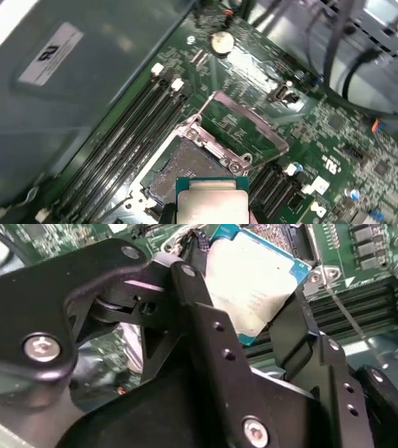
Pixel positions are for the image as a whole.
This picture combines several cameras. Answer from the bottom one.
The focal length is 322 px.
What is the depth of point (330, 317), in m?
0.23
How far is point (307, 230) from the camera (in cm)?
19.4
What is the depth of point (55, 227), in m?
0.20
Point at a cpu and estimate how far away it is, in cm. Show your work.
Position in the image: (250, 287)
Opposite edges: (210, 239), (281, 308)
Size in the image = sqrt((281 - 210)**2 + (308 - 239)**2) = 99 px
Physical size ~ 4.8 cm
Distance from the camera = focal length * physical size / size in the image = 322 * 4.8 / 99 = 15.6 cm
